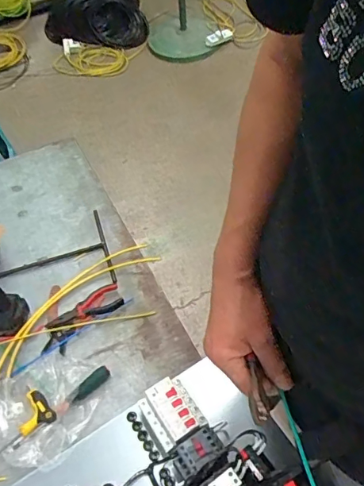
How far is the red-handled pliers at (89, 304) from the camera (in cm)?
88.3
